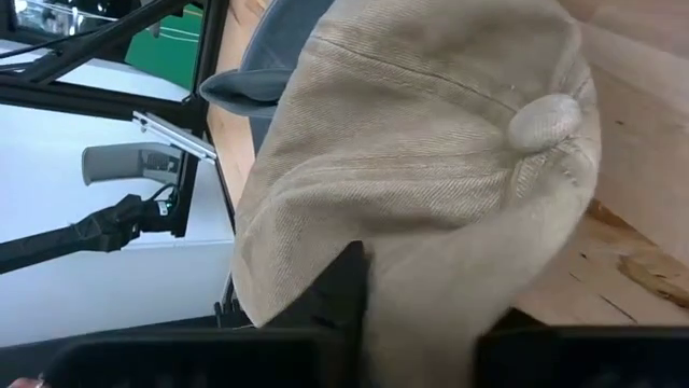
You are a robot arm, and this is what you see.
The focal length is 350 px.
I want to know how far the tan cap at column 431, row 162 is from the camera.
~0.3 feet

Distance of the top button at column 544, row 120 from the lens?
~0.3 feet

Give me the direct distance from the tan cap at column 431, row 162 to the top button at column 544, row 120.
~0.1 feet

Please report the distance between the lens and the surface at column 187, row 240.
~9.8 feet

camera to the surface at column 171, row 36 distance pls
~9.4 feet

